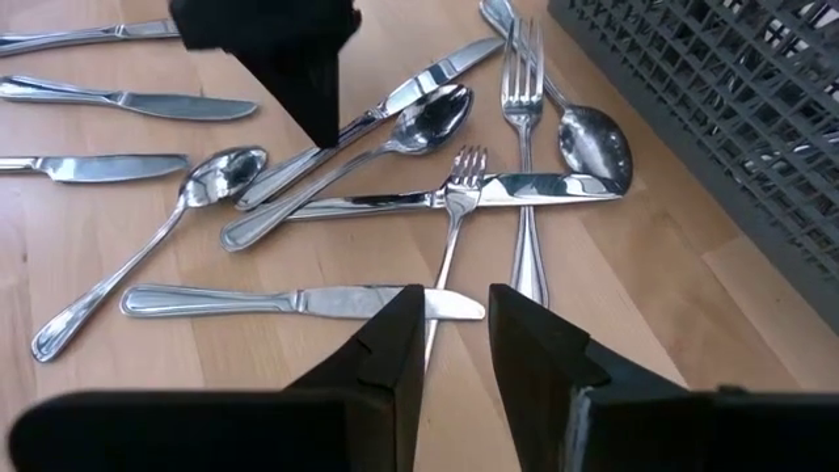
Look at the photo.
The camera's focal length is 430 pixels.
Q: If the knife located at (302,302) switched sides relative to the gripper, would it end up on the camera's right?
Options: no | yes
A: yes
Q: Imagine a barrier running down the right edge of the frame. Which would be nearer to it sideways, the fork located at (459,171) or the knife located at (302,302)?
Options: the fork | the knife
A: the fork
